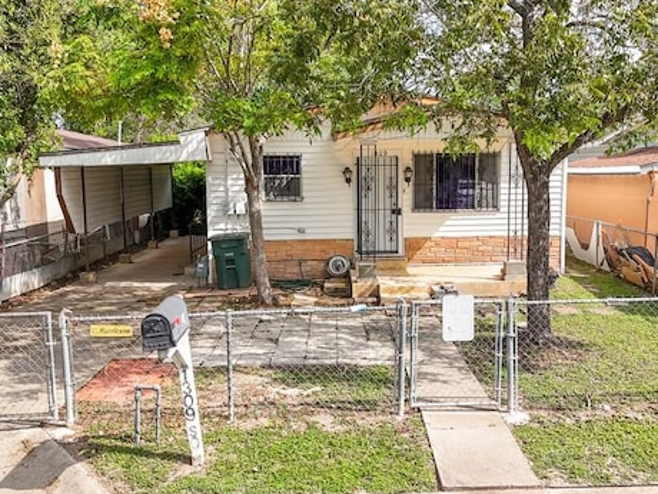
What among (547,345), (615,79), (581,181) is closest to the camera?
(615,79)

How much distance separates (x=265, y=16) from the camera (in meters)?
9.68

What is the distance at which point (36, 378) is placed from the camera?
8.00 meters

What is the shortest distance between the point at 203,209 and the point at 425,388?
19.7 meters

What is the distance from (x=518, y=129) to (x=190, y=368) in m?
3.80

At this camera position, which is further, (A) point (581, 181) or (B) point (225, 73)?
(A) point (581, 181)

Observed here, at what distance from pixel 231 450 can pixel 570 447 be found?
113 inches

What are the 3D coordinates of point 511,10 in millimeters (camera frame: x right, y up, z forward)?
(1991, 2579, 7383)

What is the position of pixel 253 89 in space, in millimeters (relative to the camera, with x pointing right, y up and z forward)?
(-1182, 2492, 10979)

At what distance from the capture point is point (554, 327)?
9.55m

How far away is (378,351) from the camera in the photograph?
8.72 meters

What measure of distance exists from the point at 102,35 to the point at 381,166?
556cm

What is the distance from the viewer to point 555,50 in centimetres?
627

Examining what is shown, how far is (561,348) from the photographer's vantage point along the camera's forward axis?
8.21m

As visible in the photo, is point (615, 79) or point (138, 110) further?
point (138, 110)

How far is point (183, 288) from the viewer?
13.8 metres

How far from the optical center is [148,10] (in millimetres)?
8270

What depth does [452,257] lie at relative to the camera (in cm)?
1346

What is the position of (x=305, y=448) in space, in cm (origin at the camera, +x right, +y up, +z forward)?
(-20, -171, 586)

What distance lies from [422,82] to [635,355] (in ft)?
13.6

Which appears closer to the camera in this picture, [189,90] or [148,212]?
[189,90]

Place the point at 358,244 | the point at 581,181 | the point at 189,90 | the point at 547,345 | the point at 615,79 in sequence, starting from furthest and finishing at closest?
the point at 581,181 > the point at 358,244 > the point at 189,90 > the point at 547,345 > the point at 615,79

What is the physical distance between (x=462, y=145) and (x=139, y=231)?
15.4 metres
